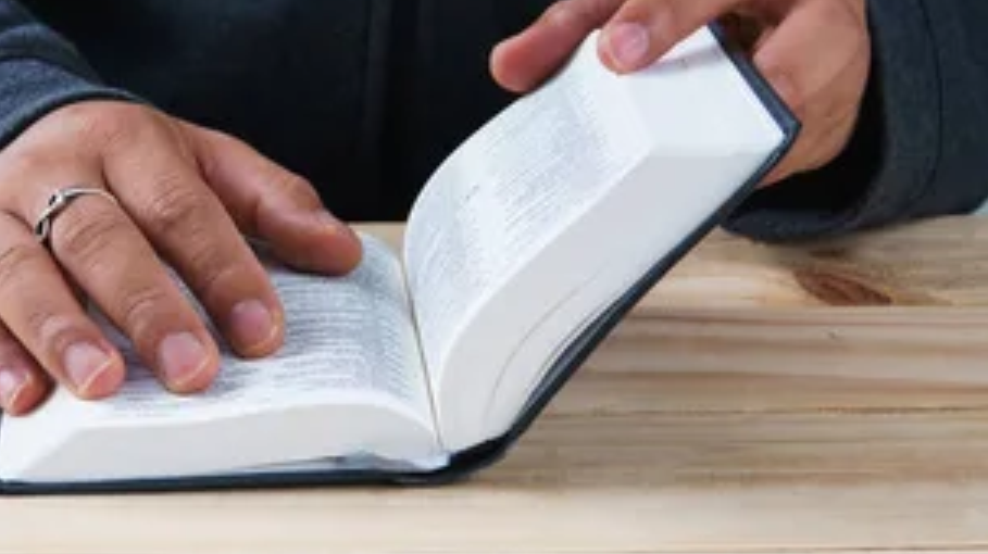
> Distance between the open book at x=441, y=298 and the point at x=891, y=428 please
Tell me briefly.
Around 11.5 centimeters, point to point.
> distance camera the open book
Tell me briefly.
The depth is 68.8 centimeters.
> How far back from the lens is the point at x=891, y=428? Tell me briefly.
Estimated at 69.7 centimeters.
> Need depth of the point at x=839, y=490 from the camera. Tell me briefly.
That's 66.4 centimeters.
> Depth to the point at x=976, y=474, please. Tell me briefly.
67.3 centimeters or so.
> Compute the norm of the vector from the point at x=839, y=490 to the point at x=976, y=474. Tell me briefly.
That's roughly 3.6 centimeters.
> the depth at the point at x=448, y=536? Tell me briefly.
The point at x=448, y=536 sits about 64.0 centimeters away.
